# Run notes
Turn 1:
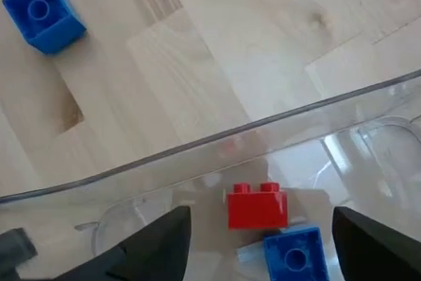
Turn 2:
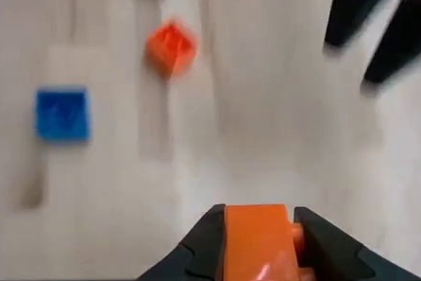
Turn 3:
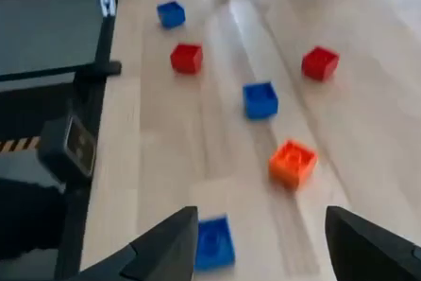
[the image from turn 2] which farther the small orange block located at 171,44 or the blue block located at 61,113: The small orange block
